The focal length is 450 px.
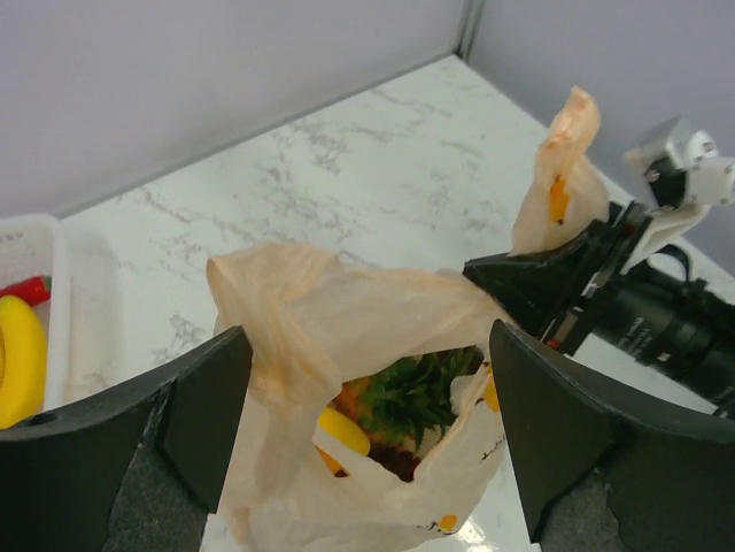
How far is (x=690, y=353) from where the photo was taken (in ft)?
0.85

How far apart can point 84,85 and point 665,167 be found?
60.4 cm

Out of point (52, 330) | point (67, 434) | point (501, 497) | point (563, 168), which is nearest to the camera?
point (67, 434)

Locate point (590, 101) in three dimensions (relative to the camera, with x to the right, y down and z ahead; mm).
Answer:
(107, -87, 220)

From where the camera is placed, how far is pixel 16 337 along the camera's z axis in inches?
18.11

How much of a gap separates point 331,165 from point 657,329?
0.54 m

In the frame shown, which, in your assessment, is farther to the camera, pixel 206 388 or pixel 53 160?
pixel 53 160

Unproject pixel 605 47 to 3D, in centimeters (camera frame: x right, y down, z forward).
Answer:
(35.9, -35.5, 68.8)

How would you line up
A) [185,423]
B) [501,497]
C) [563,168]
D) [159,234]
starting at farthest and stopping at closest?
1. [159,234]
2. [501,497]
3. [563,168]
4. [185,423]

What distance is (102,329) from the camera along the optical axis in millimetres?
536

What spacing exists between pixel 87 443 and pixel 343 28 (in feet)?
2.48

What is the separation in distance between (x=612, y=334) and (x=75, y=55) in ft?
1.99

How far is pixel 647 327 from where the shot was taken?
0.27 meters

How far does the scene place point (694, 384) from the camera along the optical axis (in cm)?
26.6

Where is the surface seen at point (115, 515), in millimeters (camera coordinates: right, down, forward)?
(-44, 40, 76)

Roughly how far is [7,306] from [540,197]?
1.785 feet

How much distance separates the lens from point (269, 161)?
0.69 m

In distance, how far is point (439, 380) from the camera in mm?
380

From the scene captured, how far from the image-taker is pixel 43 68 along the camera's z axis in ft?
1.61

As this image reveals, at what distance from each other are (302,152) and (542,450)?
66.5 cm

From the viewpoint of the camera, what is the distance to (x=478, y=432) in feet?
0.91

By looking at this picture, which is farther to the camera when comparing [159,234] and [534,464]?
[159,234]
